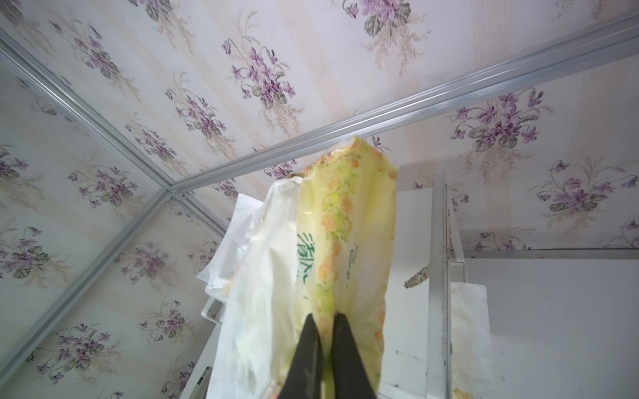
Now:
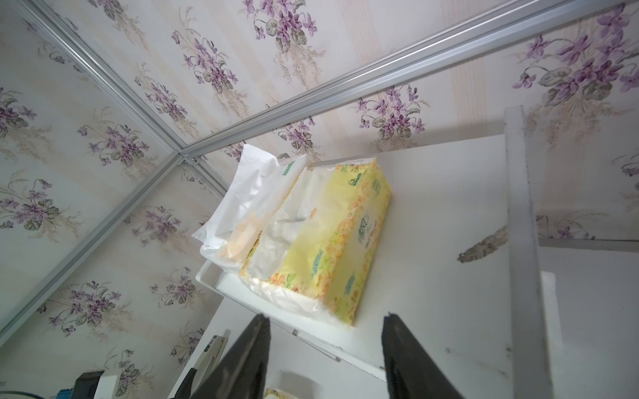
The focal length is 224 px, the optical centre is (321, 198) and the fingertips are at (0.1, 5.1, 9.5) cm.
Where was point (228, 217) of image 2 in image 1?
[228, 259]
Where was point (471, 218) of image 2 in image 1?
[413, 254]
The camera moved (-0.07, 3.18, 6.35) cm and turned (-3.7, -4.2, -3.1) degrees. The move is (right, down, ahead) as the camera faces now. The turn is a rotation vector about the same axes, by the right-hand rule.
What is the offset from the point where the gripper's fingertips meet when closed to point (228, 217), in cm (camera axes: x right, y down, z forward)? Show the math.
Match in image 1: (228, 259)
Lens distortion: small, but non-square pixels can throw off triangulation
Estimated depth ~ 25.6 cm
Right of the camera = (x - centre x) * depth / focal length = (228 - 321) * 25.6 / 224 = -10.6 cm
Down from the camera = (y - centre y) * depth / focal length = (217 - 198) * 25.6 / 224 = 2.2 cm
Offset = (right, down, depth) - fingertips = (-10.6, 2.2, 25.6) - (0.1, 5.1, 9.5) = (-10.7, -2.9, 16.1) cm
Between the fingers? no
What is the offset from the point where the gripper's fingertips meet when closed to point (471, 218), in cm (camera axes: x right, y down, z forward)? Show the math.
Match in image 1: (413, 254)
Lens distortion: small
With the camera's turn undone = (413, 254) rotated by (3.7, 4.2, 3.1) degrees = (428, 246)
Disparity in x = 428 - 471 = -43 px
Pixels from centre = 428 - 321 = 107 px
Depth = (focal length * move right - pixels from centre * move ahead) / disparity = (224 * (-0.07) - 107 * 6.35) / (-43) = (-15.68 - 679.45) / (-43) = -695.13 / (-43) = 16.2 cm
Right of the camera = (x - centre x) * depth / focal length = (471 - 321) * 16.2 / 224 = 10.8 cm
Down from the camera = (y - centre y) * depth / focal length = (218 - 198) * 16.2 / 224 = 1.4 cm
Offset = (right, down, depth) - fingertips = (10.8, 1.4, 16.2) - (0.1, 5.1, 9.5) = (10.7, -3.7, 6.7) cm
Between the fingers? no
